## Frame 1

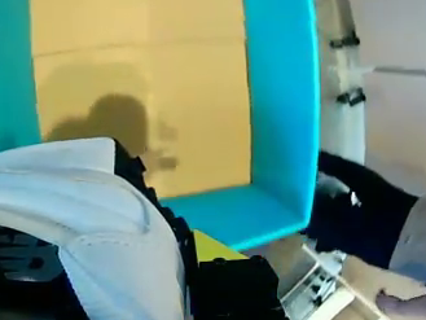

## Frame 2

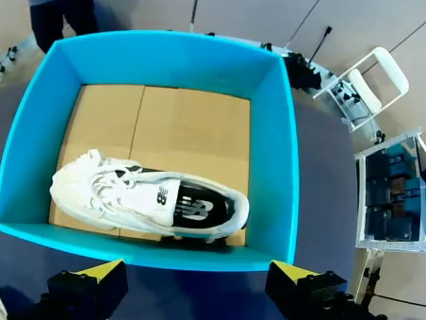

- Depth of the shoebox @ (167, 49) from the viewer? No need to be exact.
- approximately 11 in
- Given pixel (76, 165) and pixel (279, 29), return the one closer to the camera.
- pixel (76, 165)
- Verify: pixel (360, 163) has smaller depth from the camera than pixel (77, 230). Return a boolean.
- false
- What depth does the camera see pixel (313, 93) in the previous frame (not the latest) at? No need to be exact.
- approximately 10 in
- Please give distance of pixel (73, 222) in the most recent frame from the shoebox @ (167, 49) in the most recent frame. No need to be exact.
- approximately 13 in
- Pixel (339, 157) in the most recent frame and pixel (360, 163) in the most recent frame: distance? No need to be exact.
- approximately 52 in
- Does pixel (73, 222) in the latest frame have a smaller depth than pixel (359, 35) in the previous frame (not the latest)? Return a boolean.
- true
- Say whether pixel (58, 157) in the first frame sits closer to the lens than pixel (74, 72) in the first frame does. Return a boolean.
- true
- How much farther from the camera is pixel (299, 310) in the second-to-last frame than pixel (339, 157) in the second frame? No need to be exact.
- 60 in
